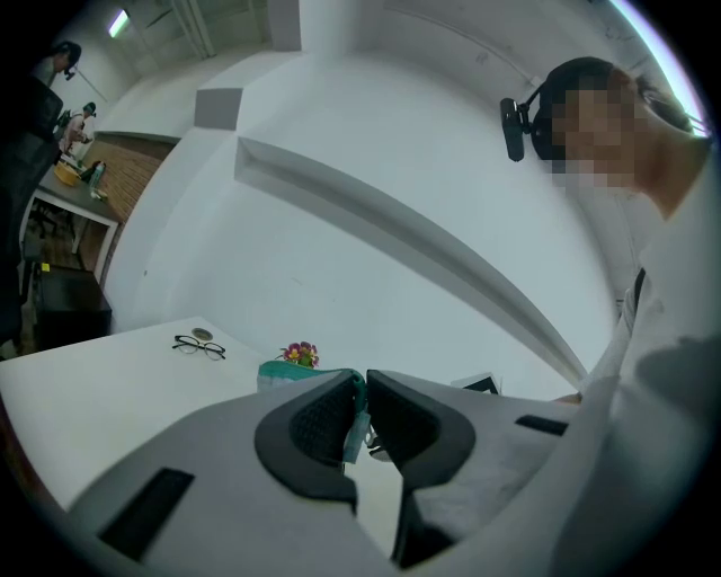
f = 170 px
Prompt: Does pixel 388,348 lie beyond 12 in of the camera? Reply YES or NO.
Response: YES.

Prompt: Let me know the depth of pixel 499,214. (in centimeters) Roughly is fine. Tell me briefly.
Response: Seen from the camera, pixel 499,214 lies at a depth of 67 cm.

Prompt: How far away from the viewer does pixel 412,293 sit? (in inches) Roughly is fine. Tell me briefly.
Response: In camera coordinates, pixel 412,293 has a depth of 29 in.

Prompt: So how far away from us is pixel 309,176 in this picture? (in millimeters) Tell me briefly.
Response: Seen from the camera, pixel 309,176 lies at a depth of 691 mm.

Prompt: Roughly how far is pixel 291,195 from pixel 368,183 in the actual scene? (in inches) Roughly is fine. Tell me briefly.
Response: Pixel 291,195 and pixel 368,183 are 15 in apart.

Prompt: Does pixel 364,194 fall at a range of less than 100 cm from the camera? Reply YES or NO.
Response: YES.

